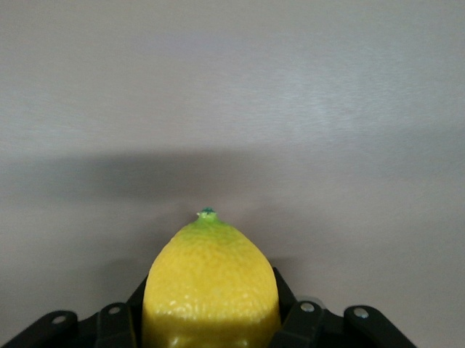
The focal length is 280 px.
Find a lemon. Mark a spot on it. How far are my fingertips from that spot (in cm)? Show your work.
Where the fingertips would meet: pixel (215, 277), depth ≈ 16.4 cm
Lemon: pixel (211, 295), depth ≈ 10.6 cm
Forward = object depth - fingertip depth = 10.6 - 16.4 = -5.8 cm
Right of the fingertips ≈ 0.2 cm
Down from the fingertips ≈ -1.4 cm
Straight-line distance = √(forward² + right² + down²) = √((-5.8)² + 0.2² + (-1.4)²) = 6.0 cm
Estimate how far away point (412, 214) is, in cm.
17.5
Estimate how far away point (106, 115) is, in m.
0.169
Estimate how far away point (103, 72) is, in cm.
16.5
